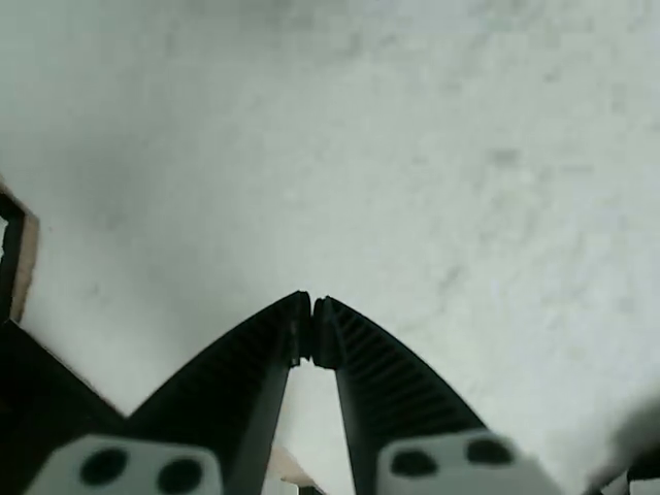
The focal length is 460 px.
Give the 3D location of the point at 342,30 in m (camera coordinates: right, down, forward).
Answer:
(0.001, -0.090, 0.192)

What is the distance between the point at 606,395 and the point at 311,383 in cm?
16.1

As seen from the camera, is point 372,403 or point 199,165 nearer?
point 372,403

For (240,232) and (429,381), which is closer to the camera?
(429,381)

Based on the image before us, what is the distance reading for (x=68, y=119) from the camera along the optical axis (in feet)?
0.66

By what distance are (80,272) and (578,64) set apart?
0.24 m

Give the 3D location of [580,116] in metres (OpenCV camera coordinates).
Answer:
(0.105, -0.058, 0.205)

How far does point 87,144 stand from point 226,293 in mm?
91

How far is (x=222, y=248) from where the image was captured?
0.22 metres

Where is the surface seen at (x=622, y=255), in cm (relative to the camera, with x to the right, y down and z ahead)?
(13.7, 0.4, 22.7)

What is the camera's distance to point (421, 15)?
191 millimetres

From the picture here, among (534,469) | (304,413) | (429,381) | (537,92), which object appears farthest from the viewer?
(304,413)

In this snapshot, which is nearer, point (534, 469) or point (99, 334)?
point (534, 469)

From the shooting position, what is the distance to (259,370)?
10.1 centimetres

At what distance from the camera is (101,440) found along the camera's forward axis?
0.247ft

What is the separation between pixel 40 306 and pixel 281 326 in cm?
17.7

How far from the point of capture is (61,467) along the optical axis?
70 mm

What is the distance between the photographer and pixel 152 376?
0.811 ft

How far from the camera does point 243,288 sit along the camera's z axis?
23.1cm

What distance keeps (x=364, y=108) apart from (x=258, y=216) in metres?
0.07

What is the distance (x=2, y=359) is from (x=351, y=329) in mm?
214

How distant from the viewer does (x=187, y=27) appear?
0.626 feet

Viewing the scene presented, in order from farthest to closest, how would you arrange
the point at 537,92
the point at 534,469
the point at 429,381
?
the point at 537,92 → the point at 429,381 → the point at 534,469
